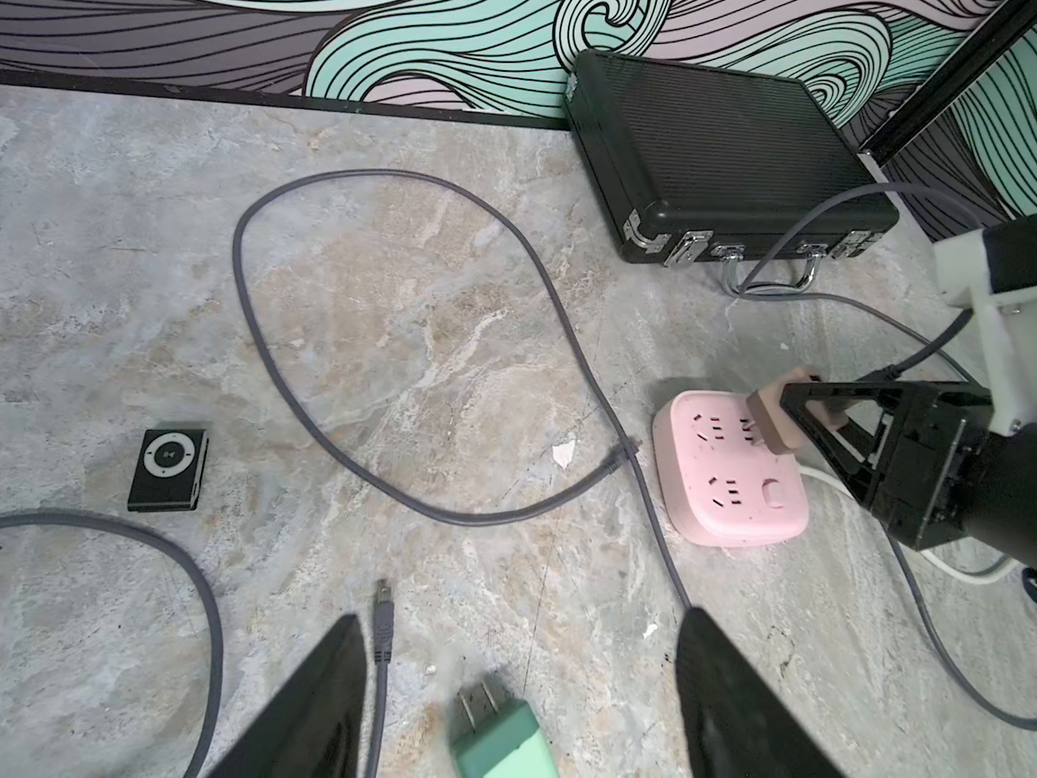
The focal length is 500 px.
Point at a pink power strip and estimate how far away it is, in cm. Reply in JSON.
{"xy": [733, 499], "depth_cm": 32.6}
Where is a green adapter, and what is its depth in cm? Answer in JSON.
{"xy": [500, 735], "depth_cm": 23.6}
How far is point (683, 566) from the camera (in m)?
0.328
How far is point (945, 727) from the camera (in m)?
0.325
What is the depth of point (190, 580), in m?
0.254
